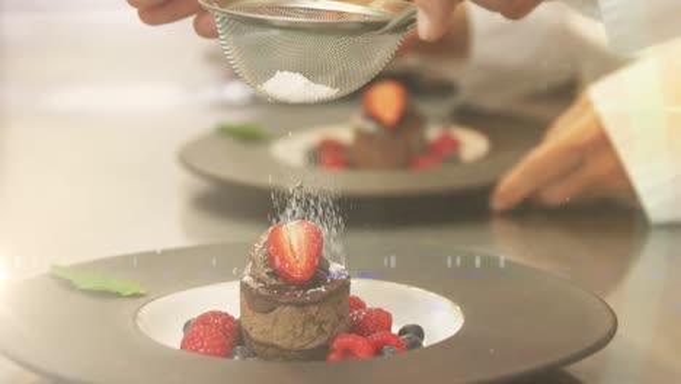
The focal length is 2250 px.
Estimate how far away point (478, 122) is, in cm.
160.3
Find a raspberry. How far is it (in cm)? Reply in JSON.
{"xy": [207, 342], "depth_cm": 108.9}
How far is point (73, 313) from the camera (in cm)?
111.3
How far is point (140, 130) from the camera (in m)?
1.691
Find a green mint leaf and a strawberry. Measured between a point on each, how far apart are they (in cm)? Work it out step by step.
Green mint leaf: pixel (98, 281), depth ≈ 114.8 cm
Strawberry: pixel (294, 250), depth ≈ 110.5 cm
Offset in the image plane ≈ 10.2 cm
Depth offset = 114.8 - 110.5 = 4.3 cm
Straight-line distance = √(offset in the image plane² + depth offset²) = √(10.2² + 4.3²) = 11.1 cm
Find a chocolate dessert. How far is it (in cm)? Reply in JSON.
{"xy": [293, 296], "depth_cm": 110.3}
